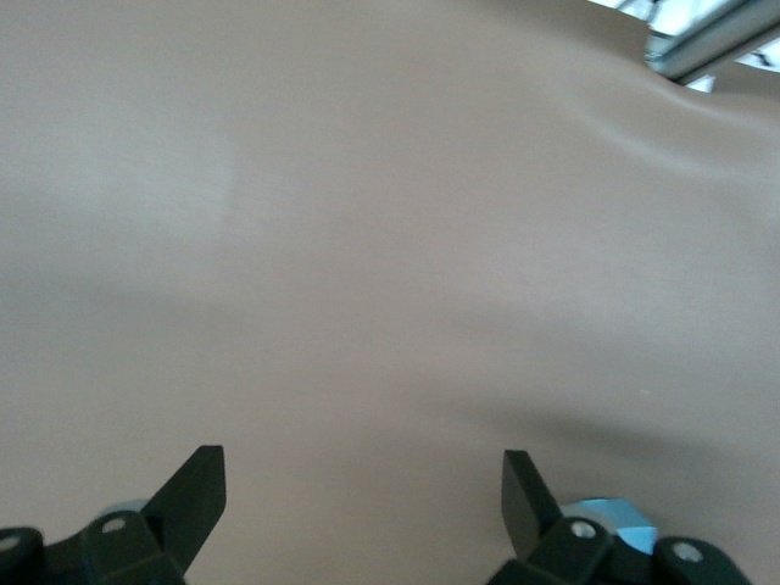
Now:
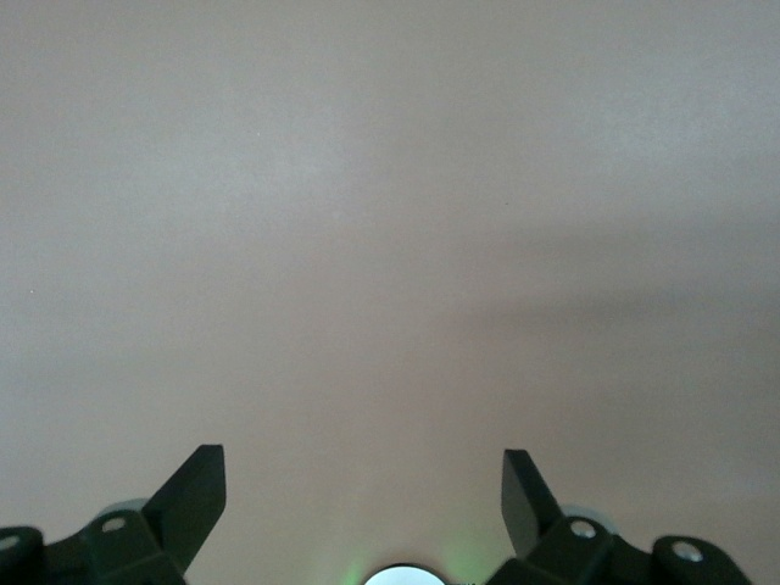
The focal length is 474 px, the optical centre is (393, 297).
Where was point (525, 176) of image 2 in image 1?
[298, 327]
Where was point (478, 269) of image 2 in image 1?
[213, 414]
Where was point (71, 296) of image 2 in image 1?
out of view
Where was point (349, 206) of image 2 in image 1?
[80, 291]
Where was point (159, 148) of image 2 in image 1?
out of view
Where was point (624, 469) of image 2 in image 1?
out of view
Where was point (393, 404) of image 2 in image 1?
hidden
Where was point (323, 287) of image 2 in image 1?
[16, 375]
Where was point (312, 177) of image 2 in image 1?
[46, 242]
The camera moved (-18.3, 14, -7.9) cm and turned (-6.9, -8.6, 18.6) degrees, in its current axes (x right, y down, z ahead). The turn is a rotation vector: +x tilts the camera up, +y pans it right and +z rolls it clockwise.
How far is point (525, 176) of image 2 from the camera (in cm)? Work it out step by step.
Same point in image 1: (298, 327)
Lens distortion: small
Corrected for the turn = (298, 327) rotated by (6.9, 8.6, -18.6) degrees = (374, 288)
Parallax in x = 374 - 525 = -151 px
Pixels from centre = 374 - 393 = -19 px
Depth = (focal length · move right - pixels from centre · move ahead) / parallax = (474 · (-18.3) - (-19) · (-7.9)) / (-151) = (-8674.2 - 150.1) / (-151) = -8824.3 / (-151) = 58.4 cm
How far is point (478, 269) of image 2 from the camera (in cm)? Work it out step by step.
Same point in image 1: (213, 414)
Lens distortion: small
Corrected for the turn = (213, 414) rotated by (6.9, 8.6, -18.6) degrees = (327, 389)
Parallax in x = 327 - 478 = -151 px
Pixels from centre = 327 - 393 = -66 px
Depth = (focal length · move right - pixels from centre · move ahead) / parallax = (474 · (-18.3) - (-66) · (-7.9)) / (-151) = (-8674.2 - 521.4) / (-151) = -9195.6 / (-151) = 60.9 cm
